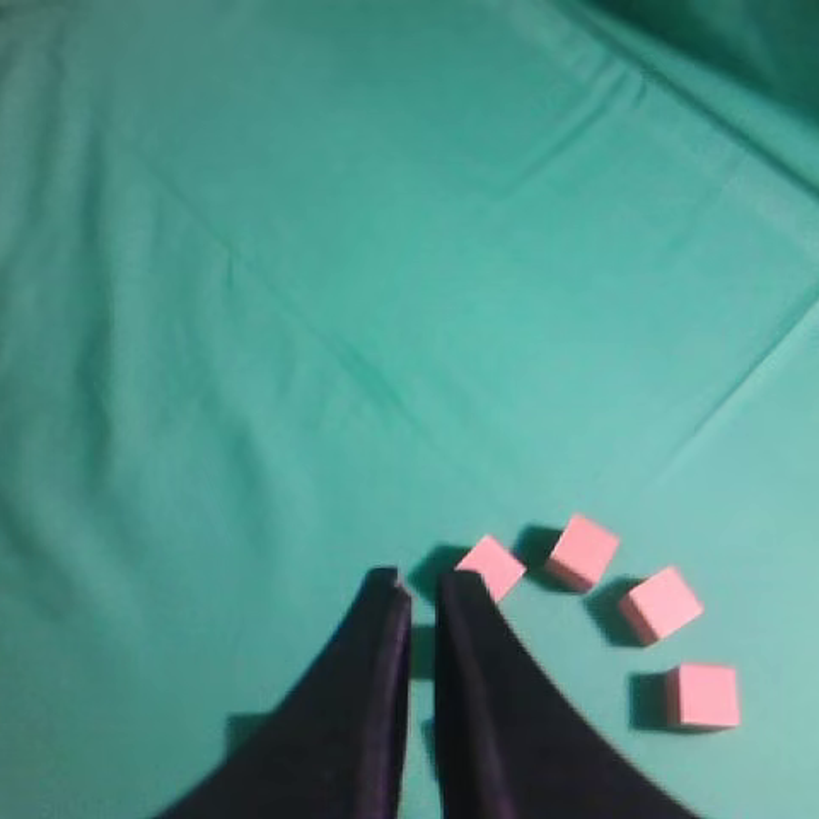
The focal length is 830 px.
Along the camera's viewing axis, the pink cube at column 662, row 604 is 19.0 inches out.
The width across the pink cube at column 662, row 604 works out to 1.6 inches.
